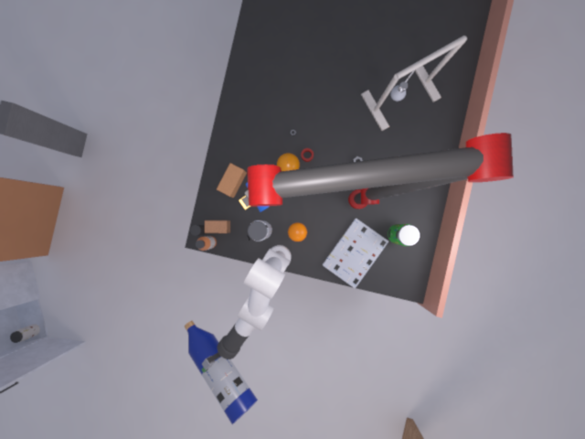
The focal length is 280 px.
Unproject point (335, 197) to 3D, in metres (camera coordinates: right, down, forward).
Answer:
(0.162, -0.085, 1.079)

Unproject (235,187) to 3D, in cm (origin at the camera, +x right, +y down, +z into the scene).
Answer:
(-21.0, -11.9, 104.1)

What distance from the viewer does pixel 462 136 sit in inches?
41.48

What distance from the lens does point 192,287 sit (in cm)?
180.9

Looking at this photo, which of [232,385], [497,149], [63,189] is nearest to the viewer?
[497,149]

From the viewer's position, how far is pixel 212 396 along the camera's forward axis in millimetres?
1795

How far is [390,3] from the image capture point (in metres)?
1.083

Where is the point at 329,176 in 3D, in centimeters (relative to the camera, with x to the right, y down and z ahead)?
(5.5, -6.3, 42.2)

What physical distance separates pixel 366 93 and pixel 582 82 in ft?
5.579

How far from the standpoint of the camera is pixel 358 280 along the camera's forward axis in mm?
1055

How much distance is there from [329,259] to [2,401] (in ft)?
7.895

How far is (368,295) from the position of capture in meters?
1.772

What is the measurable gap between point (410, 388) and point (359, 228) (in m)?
1.322

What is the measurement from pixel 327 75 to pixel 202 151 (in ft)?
3.380

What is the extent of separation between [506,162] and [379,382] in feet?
5.834

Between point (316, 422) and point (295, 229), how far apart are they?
145.5 cm

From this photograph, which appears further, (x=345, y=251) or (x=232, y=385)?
(x=345, y=251)

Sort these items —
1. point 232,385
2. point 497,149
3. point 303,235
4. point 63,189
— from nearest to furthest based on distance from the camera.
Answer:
1. point 497,149
2. point 232,385
3. point 303,235
4. point 63,189

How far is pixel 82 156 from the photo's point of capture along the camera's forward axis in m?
1.846

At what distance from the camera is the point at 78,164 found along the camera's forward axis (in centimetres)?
184.6

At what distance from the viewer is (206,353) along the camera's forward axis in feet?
2.720

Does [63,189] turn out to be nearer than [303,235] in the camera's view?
No
